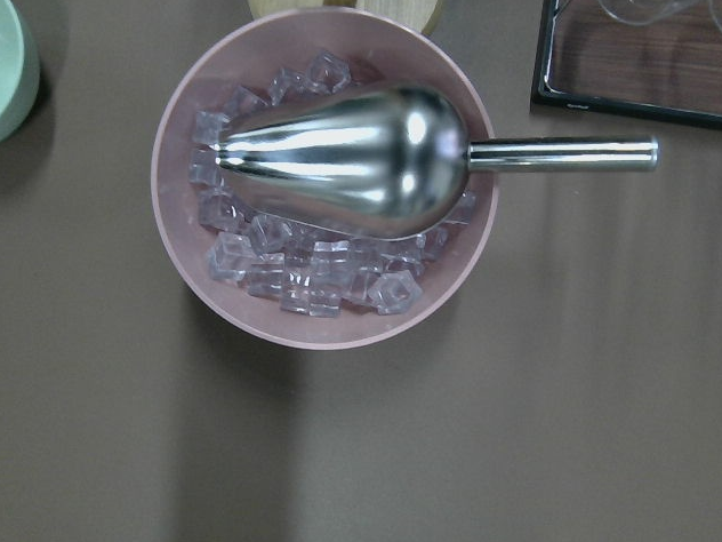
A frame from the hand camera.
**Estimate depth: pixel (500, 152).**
11.2 inches

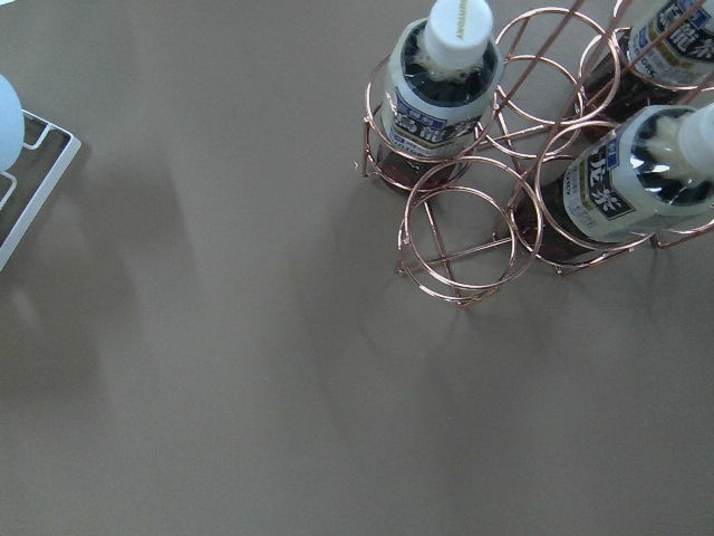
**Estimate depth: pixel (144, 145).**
18.1 inches

